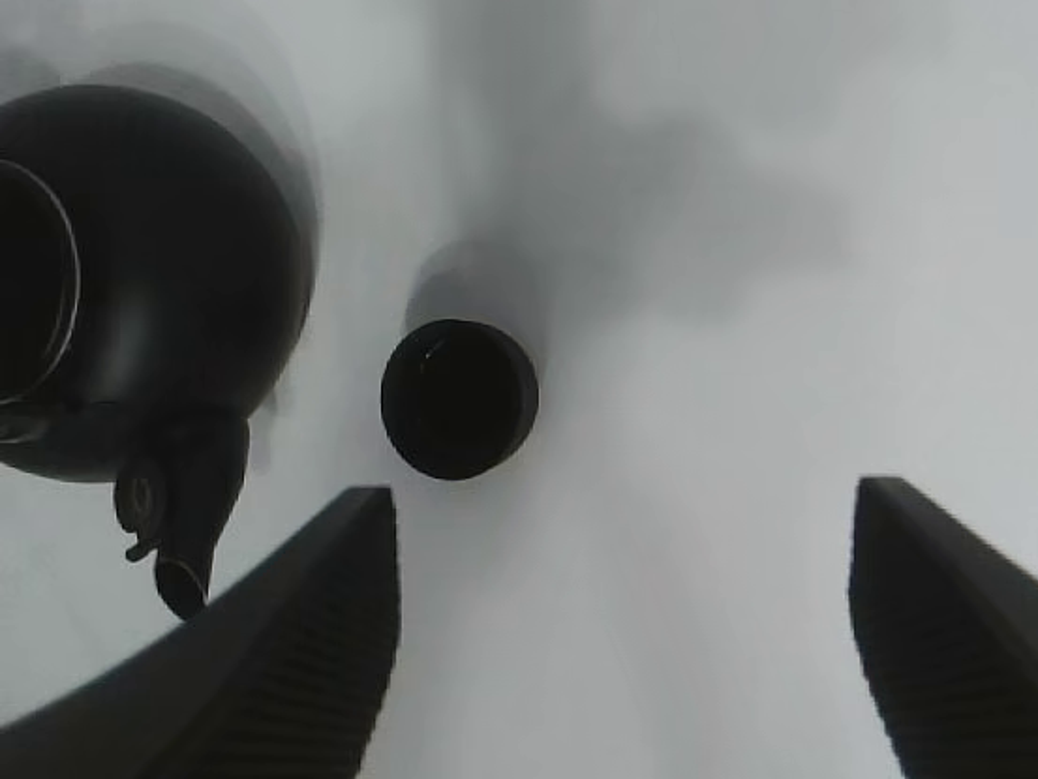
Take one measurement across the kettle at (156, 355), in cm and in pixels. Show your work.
True size: about 15.1 cm
Edge pixels: (156, 96), (156, 584)
Size in the image = 584 - 96 = 488 px
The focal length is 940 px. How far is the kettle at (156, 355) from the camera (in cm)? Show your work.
Depth = focal length * true size / size in the image = 940 * 15.1 / 488 = 29.1 cm
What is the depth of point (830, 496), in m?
0.286
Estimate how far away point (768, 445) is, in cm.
29.2
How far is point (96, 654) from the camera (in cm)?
37.0
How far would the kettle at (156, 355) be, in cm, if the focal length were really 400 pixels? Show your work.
Depth = focal length * true size / size in the image = 400 * 15.1 / 488 = 12.4 cm
